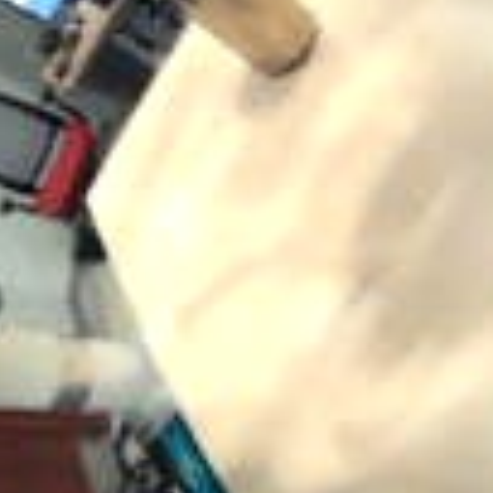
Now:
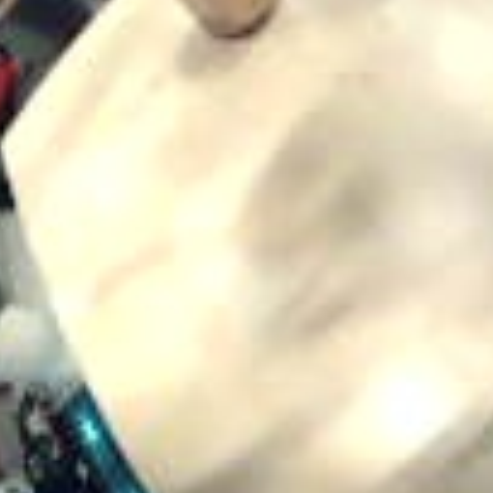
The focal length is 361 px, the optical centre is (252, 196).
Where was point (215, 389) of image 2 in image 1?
[301, 406]
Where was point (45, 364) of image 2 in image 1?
[140, 393]
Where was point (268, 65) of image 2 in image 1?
[319, 93]
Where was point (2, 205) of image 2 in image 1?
[93, 256]
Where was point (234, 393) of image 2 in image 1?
[320, 409]
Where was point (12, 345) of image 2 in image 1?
[105, 374]
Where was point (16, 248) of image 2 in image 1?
[111, 294]
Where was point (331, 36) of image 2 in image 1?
[375, 55]
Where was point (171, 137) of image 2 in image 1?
[241, 173]
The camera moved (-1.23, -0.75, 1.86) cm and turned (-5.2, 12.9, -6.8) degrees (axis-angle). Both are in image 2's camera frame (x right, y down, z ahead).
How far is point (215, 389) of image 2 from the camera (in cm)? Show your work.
In image 1: (301, 406)
Lens distortion: too large to triangulate
Estimated depth: about 28.6 cm
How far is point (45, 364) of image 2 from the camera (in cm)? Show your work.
In image 1: (140, 393)
Lens distortion: too large to triangulate
Estimated depth: about 38.2 cm
